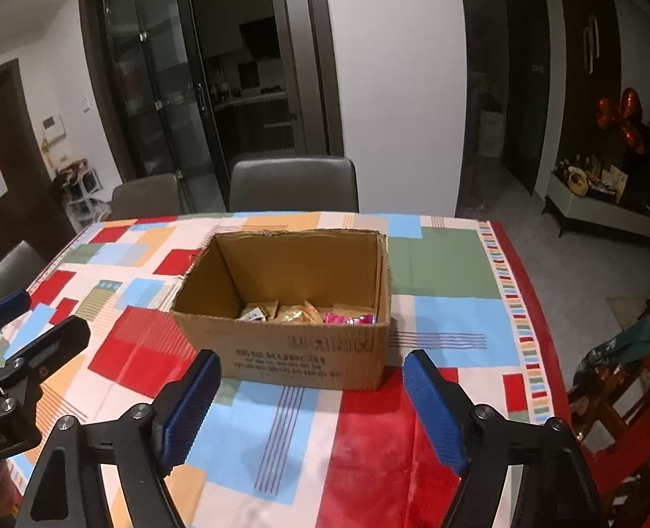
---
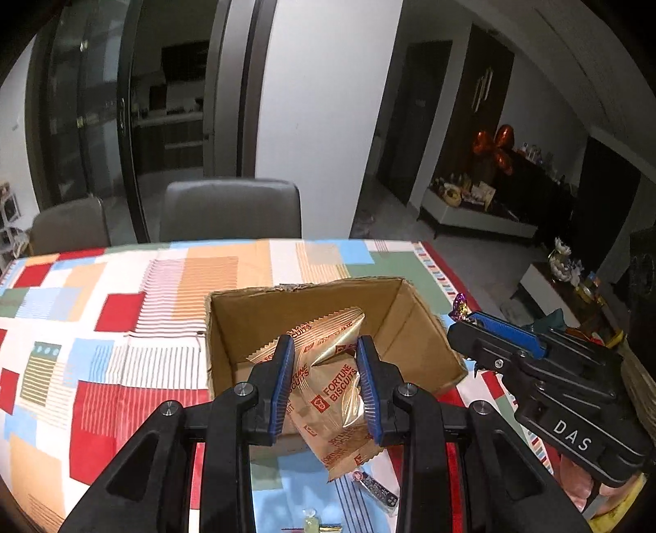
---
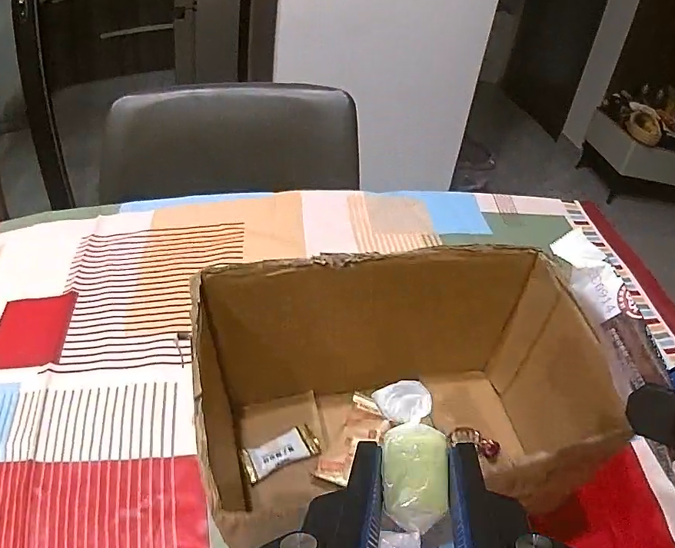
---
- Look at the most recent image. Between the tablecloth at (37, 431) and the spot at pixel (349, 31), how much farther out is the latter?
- That's about 83.9cm.
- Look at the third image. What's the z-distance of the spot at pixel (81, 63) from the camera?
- Estimated at 277.0cm.
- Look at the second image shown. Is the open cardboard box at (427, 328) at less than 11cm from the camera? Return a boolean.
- false
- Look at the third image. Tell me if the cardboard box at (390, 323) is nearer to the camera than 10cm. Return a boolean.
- false
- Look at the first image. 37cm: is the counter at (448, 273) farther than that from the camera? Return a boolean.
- true
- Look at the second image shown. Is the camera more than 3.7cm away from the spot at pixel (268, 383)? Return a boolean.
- true
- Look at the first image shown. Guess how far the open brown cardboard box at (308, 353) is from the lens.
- The camera is 28.9cm from the open brown cardboard box at (308, 353).
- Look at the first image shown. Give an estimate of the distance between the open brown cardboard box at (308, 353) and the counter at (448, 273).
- They're about 33.7cm apart.
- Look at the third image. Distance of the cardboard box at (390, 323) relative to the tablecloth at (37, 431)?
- 32.3cm or so.
